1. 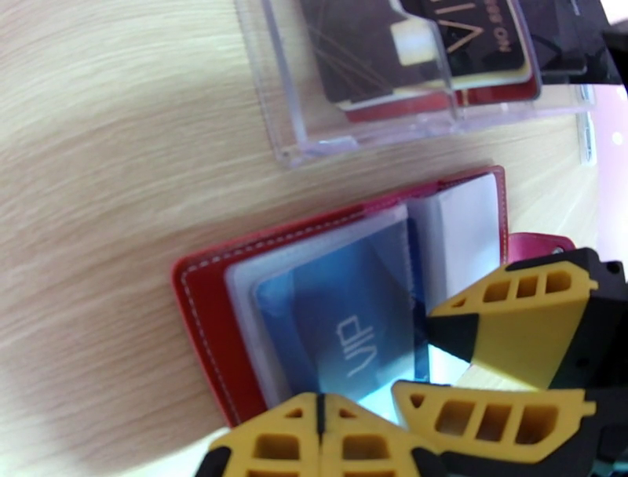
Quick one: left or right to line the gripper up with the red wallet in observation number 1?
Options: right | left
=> left
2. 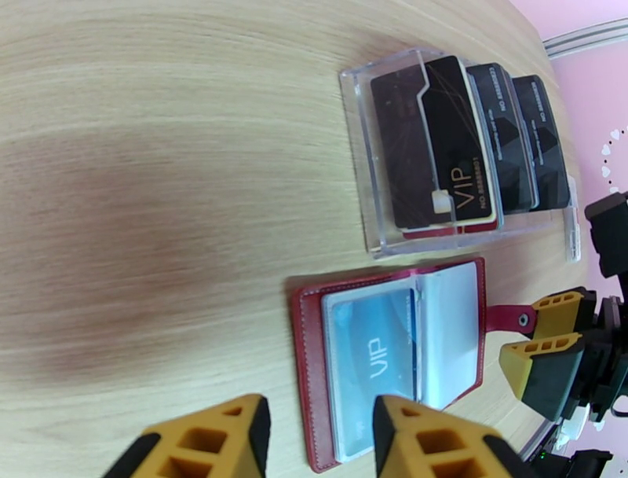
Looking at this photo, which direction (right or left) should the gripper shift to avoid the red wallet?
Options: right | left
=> left
